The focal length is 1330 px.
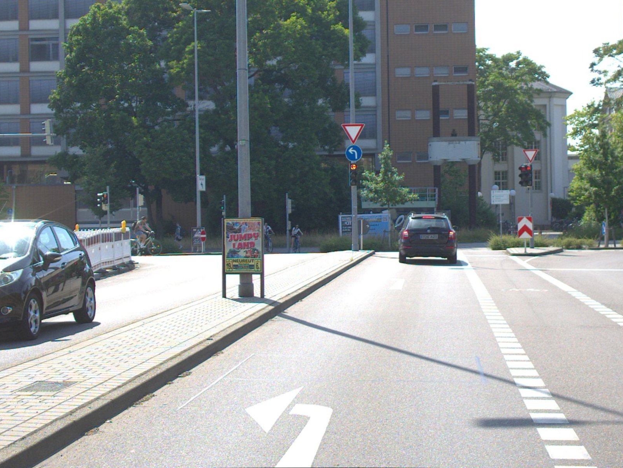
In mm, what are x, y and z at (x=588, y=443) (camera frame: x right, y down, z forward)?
(1842, 1381, 8878)

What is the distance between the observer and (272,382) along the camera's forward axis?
1191 centimetres

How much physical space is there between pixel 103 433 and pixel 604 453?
3312 millimetres

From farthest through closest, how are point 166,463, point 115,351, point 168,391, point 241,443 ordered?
point 115,351, point 168,391, point 241,443, point 166,463

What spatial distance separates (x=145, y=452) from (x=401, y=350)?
660 cm

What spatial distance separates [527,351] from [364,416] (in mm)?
5158

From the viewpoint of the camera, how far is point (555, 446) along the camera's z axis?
28.7 ft

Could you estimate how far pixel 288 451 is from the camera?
8.54 meters

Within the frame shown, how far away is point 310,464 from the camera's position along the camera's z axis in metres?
8.10

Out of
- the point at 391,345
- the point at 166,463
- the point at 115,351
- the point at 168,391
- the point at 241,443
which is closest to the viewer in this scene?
the point at 166,463

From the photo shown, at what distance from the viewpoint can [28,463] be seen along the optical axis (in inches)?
300

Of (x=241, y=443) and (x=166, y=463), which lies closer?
(x=166, y=463)

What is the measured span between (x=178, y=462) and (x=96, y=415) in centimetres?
126

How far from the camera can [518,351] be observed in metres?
14.8

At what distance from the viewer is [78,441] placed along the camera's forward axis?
862cm

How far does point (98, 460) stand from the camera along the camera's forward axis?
8229 millimetres

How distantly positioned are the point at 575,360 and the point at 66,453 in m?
6.97

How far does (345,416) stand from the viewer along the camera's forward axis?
9.89 meters

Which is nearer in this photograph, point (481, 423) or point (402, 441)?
point (402, 441)

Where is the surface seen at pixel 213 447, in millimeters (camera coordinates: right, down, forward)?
(-629, 1362, 8600)

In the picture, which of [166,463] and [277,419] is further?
[277,419]

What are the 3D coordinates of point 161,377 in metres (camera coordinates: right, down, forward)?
(-1.27, 1.20, 11.28)

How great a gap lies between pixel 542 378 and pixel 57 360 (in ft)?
14.8
